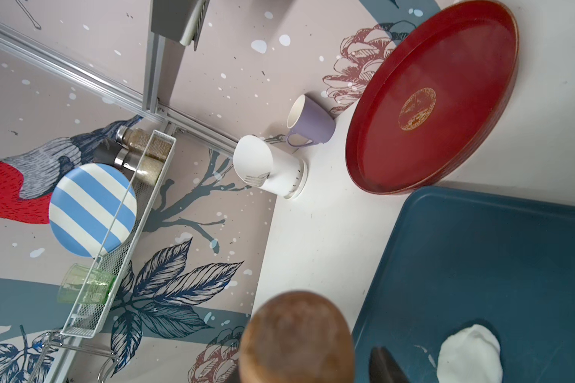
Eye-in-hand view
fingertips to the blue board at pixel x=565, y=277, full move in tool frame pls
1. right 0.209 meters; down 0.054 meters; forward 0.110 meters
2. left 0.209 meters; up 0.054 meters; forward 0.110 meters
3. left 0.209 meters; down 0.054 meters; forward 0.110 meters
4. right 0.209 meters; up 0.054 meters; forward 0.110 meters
1.
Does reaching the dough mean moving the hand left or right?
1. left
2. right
2.
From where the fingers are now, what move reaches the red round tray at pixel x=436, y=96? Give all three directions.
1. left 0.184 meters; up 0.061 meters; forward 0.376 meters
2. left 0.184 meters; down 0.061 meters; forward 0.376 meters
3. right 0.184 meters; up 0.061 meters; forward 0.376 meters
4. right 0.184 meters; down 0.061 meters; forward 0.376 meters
3.
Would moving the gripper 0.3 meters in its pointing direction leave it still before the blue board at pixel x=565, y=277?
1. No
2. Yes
1.
